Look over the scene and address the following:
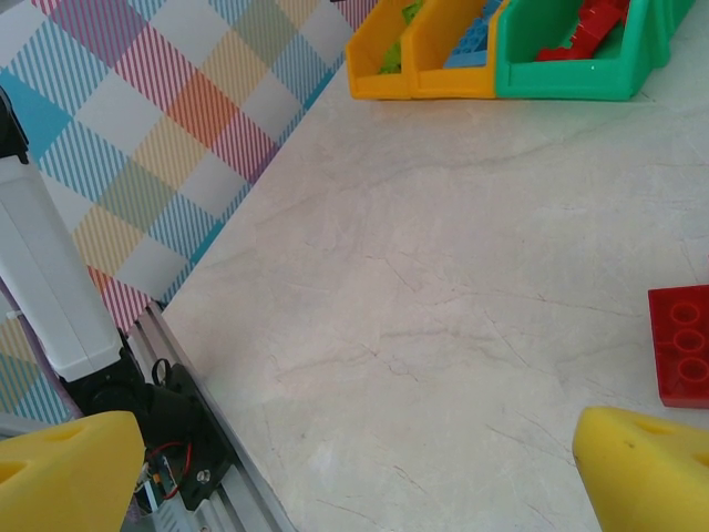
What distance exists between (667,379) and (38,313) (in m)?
0.449

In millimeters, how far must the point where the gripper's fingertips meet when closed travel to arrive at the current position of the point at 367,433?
278

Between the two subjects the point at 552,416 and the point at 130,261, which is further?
the point at 130,261

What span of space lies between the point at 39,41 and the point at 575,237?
675 millimetres

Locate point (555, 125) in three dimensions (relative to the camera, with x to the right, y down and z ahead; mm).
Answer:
(186, -128, 390)

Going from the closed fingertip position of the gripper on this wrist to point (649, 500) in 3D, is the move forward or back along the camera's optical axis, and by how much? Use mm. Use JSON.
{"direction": "back", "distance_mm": 22}

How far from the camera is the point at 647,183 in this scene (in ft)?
1.021

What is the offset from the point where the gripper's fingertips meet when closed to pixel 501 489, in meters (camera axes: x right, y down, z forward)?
(0.094, 0.104, 0.178)

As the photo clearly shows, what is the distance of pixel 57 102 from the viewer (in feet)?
1.933

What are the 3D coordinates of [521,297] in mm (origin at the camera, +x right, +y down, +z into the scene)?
(130, 23, 328)

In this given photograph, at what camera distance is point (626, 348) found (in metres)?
0.267

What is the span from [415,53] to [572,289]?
0.321 metres

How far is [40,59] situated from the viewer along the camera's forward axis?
565 millimetres

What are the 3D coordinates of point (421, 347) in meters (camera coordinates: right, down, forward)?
(0.060, 0.066, 0.361)

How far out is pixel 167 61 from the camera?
652mm

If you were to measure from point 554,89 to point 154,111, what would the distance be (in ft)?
1.849

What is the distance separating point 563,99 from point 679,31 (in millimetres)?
96

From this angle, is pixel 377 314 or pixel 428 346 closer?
pixel 428 346

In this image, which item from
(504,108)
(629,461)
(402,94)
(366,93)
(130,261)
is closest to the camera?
(629,461)

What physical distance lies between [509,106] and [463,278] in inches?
7.77

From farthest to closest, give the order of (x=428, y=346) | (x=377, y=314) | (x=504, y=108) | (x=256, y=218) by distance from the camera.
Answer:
(x=256, y=218) → (x=504, y=108) → (x=377, y=314) → (x=428, y=346)

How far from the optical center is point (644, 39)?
0.315 m

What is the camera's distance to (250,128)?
0.758m

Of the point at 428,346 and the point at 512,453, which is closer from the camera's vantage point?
the point at 512,453

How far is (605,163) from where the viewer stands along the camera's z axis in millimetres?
340

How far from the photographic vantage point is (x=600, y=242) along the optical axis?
31.1cm

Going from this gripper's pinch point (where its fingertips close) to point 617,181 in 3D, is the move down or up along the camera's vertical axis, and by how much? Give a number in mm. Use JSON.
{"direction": "up", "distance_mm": 100}
